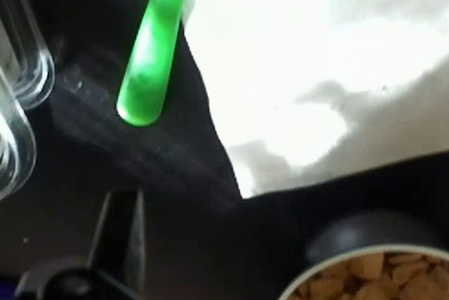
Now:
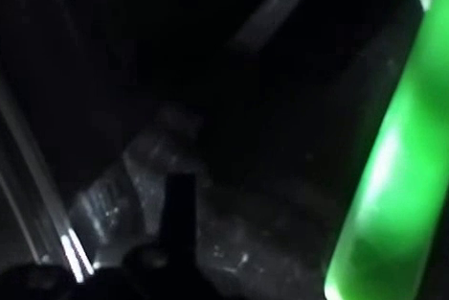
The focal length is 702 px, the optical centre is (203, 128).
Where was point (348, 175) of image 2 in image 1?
[130, 48]
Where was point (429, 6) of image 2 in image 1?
out of view
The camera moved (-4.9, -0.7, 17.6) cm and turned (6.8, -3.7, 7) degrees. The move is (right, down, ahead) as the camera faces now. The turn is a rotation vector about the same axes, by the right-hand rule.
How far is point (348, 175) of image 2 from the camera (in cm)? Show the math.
Same point in image 1: (130, 48)
Lens distortion: small
With the camera's turn undone = (130, 48) rotated by (-6.8, 3.7, -7) degrees = (172, 138)
Disparity in x = 172 - 348 = -176 px
Pixels from centre = 172 - 203 = -31 px
Depth = (focal length · move right - pixels from centre · move ahead) / disparity = (702 · (-4.9) - (-31) · 17.6) / (-176) = (-3439.8 - (-545.6)) / (-176) = -2894.2 / (-176) = 16.4 cm
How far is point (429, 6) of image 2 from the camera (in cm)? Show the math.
Same point in image 1: out of view, so can't triangulate
Estimated depth ≈ 14.1 cm
